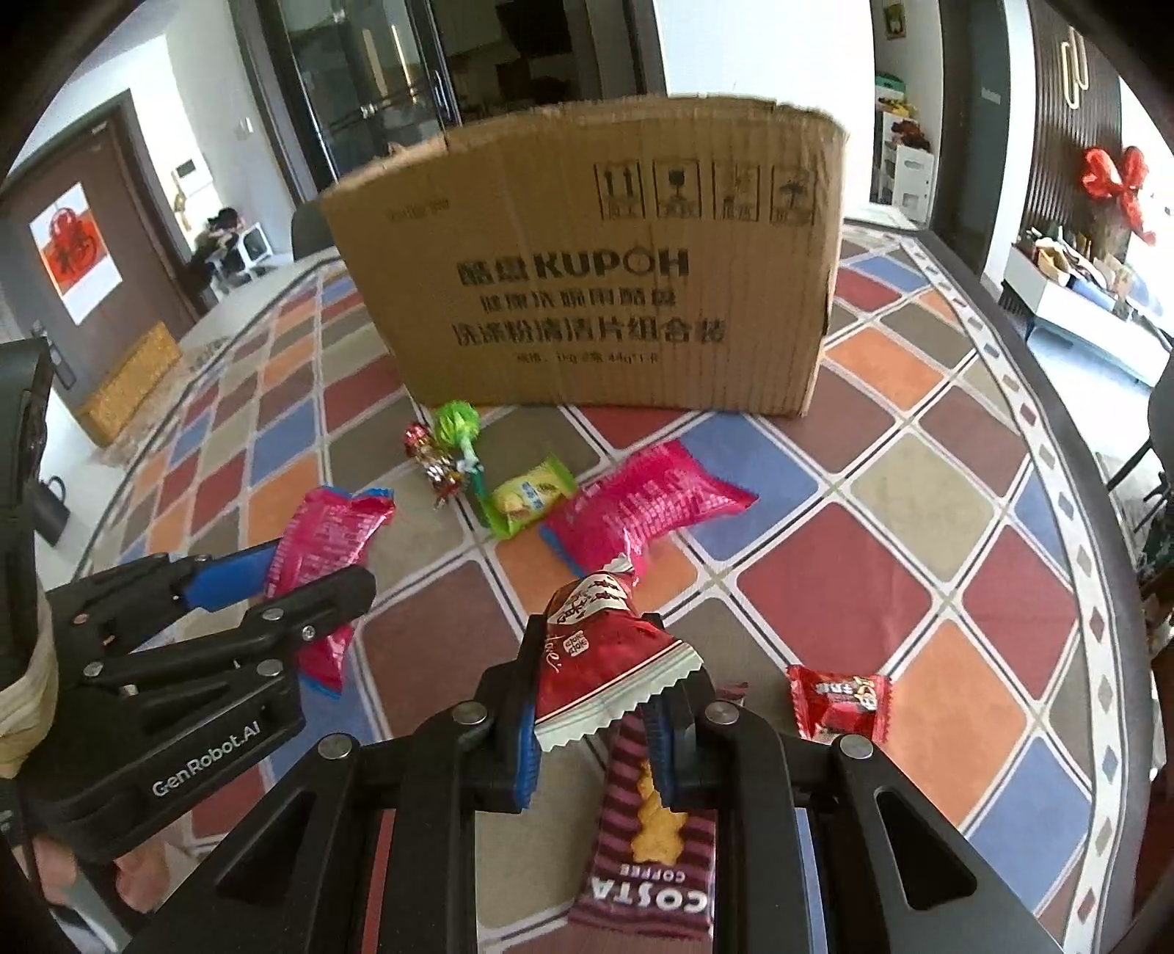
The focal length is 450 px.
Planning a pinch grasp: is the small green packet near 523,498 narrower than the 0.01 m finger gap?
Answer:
No
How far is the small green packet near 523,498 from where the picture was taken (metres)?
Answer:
0.193
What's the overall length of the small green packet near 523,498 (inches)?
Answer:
1.7
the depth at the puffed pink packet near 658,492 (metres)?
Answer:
0.166
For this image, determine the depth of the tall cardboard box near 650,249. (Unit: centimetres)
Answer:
15.5
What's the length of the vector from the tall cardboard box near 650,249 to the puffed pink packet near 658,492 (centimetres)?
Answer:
9.5
